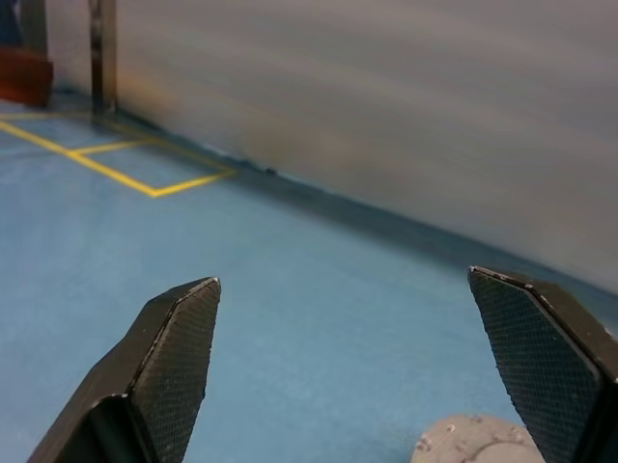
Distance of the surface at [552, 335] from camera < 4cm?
No
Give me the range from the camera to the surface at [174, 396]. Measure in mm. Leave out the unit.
73
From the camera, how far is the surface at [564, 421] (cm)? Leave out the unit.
6.7
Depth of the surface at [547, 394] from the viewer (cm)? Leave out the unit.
7.2
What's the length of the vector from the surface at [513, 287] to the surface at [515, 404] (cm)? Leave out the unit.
2.7
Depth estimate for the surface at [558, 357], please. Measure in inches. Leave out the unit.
2.7
